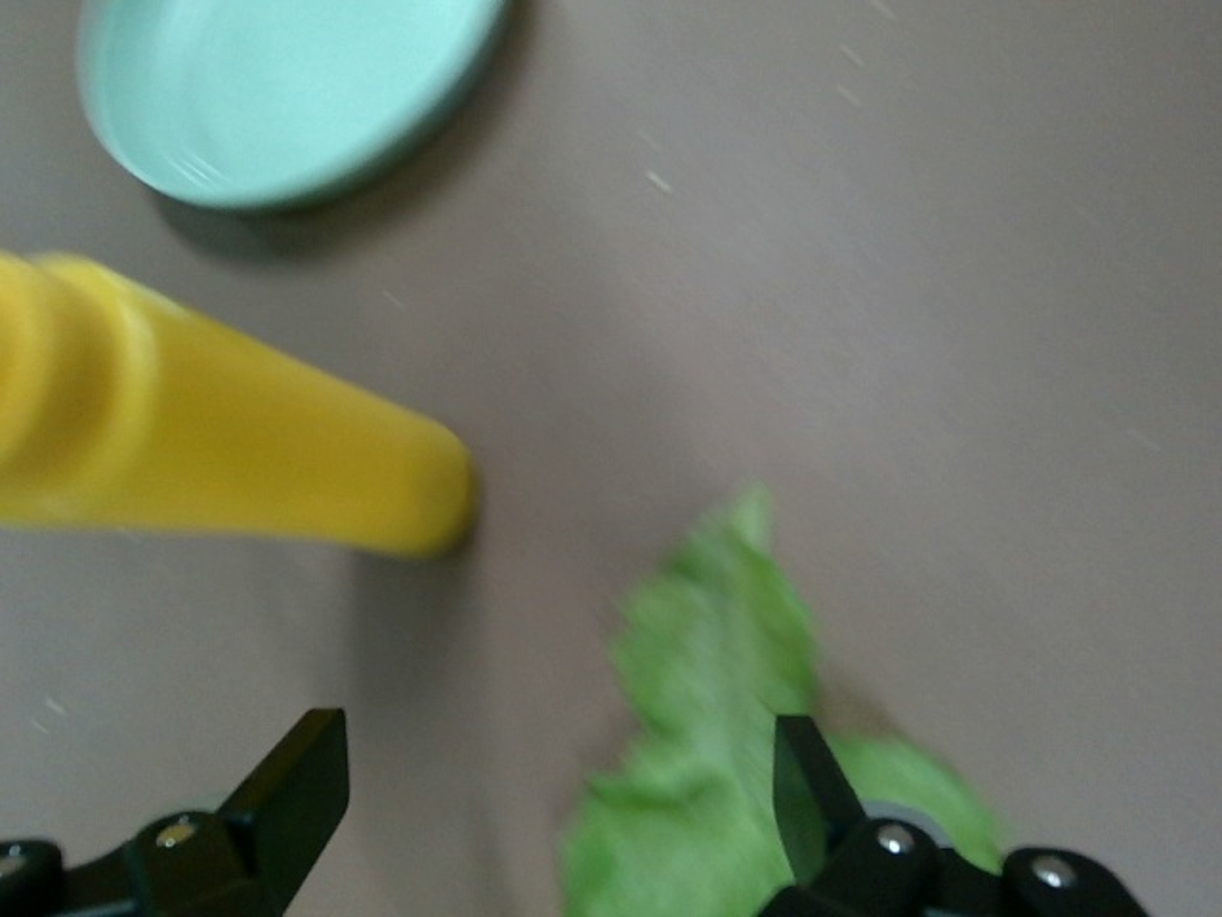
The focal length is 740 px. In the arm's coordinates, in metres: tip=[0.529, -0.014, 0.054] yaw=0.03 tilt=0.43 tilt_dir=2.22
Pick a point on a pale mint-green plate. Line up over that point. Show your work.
Pale mint-green plate: pixel (235, 104)
Where the gripper would land: (628, 706)
Gap right in the picture ≈ -0.172 m
Gap up in the picture ≈ 0.247 m
Picture right, in the arm's axes = (cos(yaw), sin(yaw)) = (cos(0.03), sin(0.03)) = (1.000, 0.030)
Picture up, in the arm's axes = (-sin(yaw), cos(yaw)) = (-0.030, 1.000)
Move = gap right × picture right + gap up × picture up = -0.172 × (1.000, 0.030) + 0.247 × (-0.030, 1.000) = (-0.179, 0.242) m
New position = tip + move = (0.529, -0.014) + (-0.179, 0.242) = (0.350, 0.228) m
Distance to move = √((-0.179)² + 0.242²) = 0.301 m
Lined up already (within 0.02 m)? 0.301 ≥ 0.02, so no
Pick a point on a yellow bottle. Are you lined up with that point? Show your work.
Yellow bottle: pixel (149, 419)
Where the gripper would land: (628, 706)
Gap right in the picture ≈ -0.049 m
Gap up in the picture ≈ 0.057 m
Picture right, in the arm's axes = (cos(yaw), sin(yaw)) = (cos(0.03), sin(0.03)) = (1.000, 0.030)
Picture up, in the arm's axes = (-sin(yaw), cos(yaw)) = (-0.030, 1.000)
Move = gap right × picture right + gap up × picture up = -0.049 × (1.000, 0.030) + 0.057 × (-0.030, 1.000) = (-0.051, 0.056) m
New position = tip + move = (0.529, -0.014) + (-0.051, 0.056) = (0.478, 0.042) m
Distance to move = √((-0.051)² + 0.056²) = 0.076 m
Lined up (within 0.02 m)? 0.076 ≥ 0.02, so no
